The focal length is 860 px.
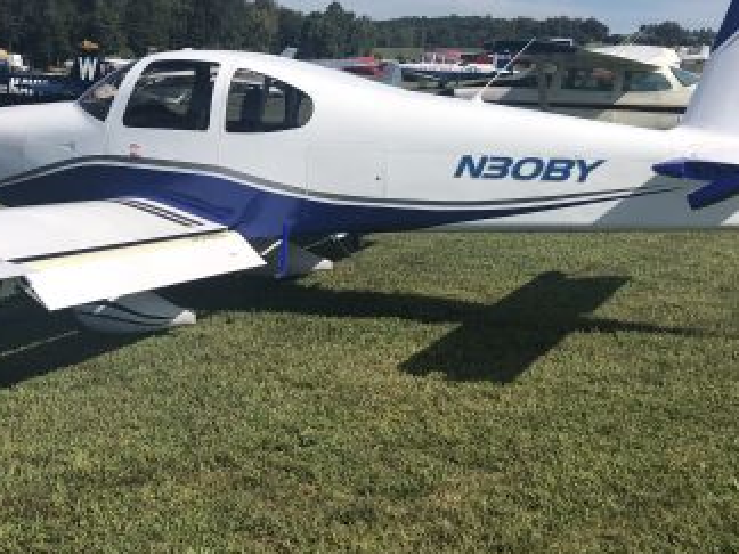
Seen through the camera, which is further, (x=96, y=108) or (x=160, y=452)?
(x=96, y=108)

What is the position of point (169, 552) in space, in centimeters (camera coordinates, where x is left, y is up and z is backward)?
(77, -105, -336)

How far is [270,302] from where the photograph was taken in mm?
6754

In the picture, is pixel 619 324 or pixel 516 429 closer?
pixel 516 429

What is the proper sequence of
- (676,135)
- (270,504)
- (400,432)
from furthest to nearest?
(676,135), (400,432), (270,504)

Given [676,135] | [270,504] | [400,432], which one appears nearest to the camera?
[270,504]

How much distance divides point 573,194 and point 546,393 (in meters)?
1.39

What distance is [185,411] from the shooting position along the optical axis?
4.59 metres

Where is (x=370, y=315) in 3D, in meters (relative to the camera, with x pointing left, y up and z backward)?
(0.01, -0.28, -6.49)

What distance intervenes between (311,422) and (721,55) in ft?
11.8

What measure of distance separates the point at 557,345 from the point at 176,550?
3252 millimetres

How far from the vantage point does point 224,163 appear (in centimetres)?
603

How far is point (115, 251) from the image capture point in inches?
197

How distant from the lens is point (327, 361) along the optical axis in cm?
546

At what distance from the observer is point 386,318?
644cm

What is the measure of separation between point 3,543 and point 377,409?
2063mm

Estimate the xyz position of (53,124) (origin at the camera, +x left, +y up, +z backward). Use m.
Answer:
(2.43, 1.17, -6.31)

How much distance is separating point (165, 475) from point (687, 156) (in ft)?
12.2

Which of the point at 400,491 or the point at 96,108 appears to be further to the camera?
the point at 96,108

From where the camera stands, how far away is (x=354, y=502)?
3.80 m

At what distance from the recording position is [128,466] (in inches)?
157

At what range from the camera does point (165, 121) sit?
241 inches

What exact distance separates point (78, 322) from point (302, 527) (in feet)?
9.24
